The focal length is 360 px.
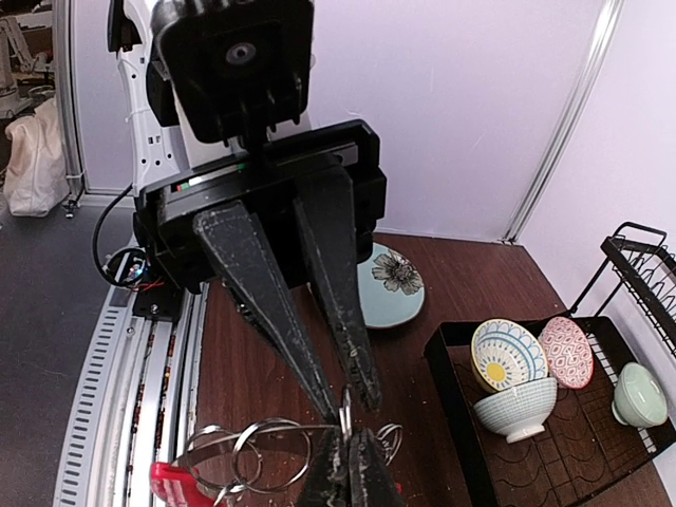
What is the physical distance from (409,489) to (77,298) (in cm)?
50.9

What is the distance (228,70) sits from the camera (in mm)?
74

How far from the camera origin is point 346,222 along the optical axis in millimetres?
117

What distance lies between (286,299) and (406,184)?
26.26 inches

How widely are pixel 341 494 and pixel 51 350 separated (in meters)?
0.481

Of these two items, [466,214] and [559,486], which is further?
[466,214]

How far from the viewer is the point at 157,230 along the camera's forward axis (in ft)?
0.375

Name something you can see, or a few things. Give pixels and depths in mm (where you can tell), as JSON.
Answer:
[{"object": "thin ring", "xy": [345, 410]}, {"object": "light blue flowered plate", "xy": [389, 283], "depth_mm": 588}, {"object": "black tray", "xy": [449, 364], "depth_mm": 412}]

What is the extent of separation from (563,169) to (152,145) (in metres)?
0.803

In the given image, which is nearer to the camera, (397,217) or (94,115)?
(94,115)

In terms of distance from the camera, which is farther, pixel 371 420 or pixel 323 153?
pixel 371 420

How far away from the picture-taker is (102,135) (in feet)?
1.802

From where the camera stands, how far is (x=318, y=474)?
0.220 feet

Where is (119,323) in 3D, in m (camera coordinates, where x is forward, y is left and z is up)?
(0.414, 0.302, -0.100)

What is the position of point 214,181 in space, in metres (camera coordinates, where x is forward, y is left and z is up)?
(0.123, 0.046, 0.025)

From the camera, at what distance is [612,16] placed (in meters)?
0.498

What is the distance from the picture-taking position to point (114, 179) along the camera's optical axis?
23.97 inches

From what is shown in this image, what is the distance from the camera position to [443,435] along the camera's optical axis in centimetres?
39.8
